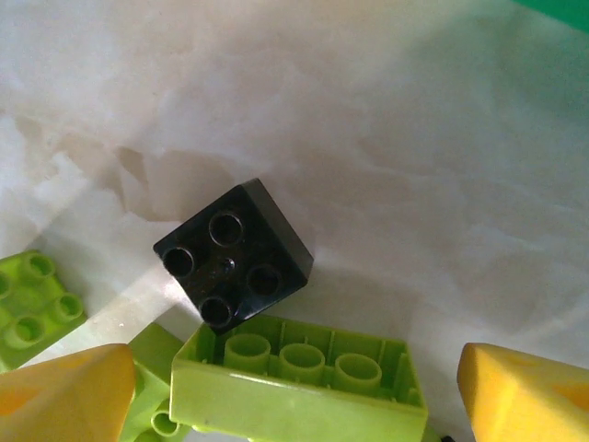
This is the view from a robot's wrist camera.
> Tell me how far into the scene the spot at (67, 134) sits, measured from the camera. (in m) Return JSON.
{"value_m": 0.116}
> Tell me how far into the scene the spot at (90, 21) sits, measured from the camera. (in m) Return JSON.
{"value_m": 0.107}
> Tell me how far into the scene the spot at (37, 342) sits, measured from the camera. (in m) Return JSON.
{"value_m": 0.106}
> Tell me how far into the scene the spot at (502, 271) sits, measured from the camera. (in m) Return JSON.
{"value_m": 0.106}
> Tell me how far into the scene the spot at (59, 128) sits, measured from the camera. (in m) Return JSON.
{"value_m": 0.116}
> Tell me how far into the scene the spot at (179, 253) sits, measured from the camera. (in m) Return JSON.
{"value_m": 0.098}
